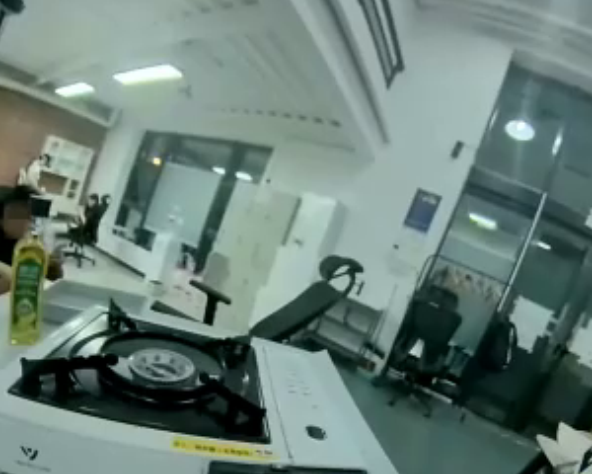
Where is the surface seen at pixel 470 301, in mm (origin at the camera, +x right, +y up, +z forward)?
(1911, -618, 2893)

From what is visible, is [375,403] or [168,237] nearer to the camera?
[375,403]

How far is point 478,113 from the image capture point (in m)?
3.243

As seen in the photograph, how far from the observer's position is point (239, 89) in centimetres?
389.3

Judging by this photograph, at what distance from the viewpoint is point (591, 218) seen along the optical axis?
2.569m

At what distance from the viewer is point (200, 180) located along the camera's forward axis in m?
4.976

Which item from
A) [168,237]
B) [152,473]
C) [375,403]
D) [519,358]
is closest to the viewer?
[152,473]

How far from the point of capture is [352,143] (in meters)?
3.464

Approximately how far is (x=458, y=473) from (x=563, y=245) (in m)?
2.822

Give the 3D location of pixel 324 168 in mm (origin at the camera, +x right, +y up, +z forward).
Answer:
(337, 846, 3835)

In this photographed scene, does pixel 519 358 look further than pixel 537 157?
No

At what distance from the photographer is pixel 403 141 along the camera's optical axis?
351.2cm

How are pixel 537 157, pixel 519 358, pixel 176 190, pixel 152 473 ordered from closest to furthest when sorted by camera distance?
1. pixel 152 473
2. pixel 519 358
3. pixel 537 157
4. pixel 176 190

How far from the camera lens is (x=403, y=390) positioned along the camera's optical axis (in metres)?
2.675

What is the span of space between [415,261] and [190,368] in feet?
10.329

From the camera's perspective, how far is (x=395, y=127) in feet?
11.792

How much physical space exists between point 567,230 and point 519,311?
1.137m

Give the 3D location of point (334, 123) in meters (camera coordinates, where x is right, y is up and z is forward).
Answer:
(0.442, 1.432, 3.857)

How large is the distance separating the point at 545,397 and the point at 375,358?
6.891ft

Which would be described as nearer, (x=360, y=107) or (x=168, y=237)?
(x=360, y=107)

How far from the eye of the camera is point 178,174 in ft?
17.082

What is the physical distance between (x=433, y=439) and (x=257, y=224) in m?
2.895

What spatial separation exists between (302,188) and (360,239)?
1006mm
